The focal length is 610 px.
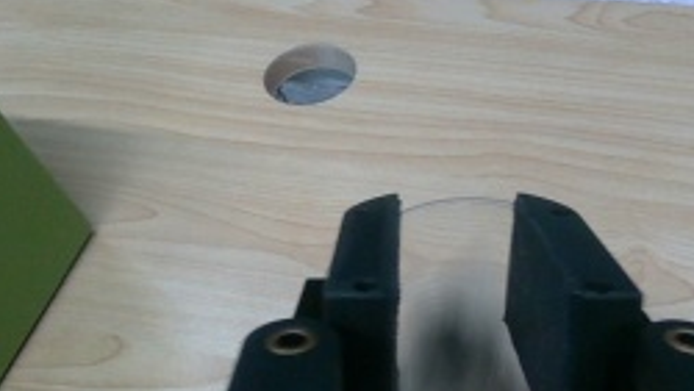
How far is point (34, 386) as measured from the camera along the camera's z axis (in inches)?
9.20

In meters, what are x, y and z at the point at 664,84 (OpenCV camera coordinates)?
(0.157, -0.055, 0.287)

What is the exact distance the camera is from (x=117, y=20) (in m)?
0.39

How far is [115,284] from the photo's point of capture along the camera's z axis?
0.851ft

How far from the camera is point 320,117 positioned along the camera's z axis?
30.6 cm

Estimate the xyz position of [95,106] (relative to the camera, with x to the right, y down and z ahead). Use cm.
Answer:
(-13.4, -4.7, 33.7)

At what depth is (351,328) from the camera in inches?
2.92

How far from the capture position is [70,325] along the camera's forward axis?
249 mm

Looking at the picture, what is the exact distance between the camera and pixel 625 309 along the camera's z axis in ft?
0.24

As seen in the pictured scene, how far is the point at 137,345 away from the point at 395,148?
0.459 feet

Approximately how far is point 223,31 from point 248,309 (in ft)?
0.62

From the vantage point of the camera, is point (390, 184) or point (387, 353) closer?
point (387, 353)

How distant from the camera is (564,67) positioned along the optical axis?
0.998 ft

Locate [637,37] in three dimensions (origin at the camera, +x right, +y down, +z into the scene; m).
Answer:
(0.154, -0.084, 0.312)

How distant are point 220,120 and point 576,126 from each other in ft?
0.58

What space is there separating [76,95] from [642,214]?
29.6 centimetres

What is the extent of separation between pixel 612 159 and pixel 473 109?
0.230 ft

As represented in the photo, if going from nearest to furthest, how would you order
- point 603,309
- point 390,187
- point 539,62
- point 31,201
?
point 603,309, point 31,201, point 390,187, point 539,62

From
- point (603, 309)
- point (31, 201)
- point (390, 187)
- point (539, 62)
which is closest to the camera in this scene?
point (603, 309)

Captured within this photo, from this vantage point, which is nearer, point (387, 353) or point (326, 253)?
point (387, 353)

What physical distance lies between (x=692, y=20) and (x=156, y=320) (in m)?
0.31

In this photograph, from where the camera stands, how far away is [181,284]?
25.4 cm

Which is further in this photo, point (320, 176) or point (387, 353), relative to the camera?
point (320, 176)
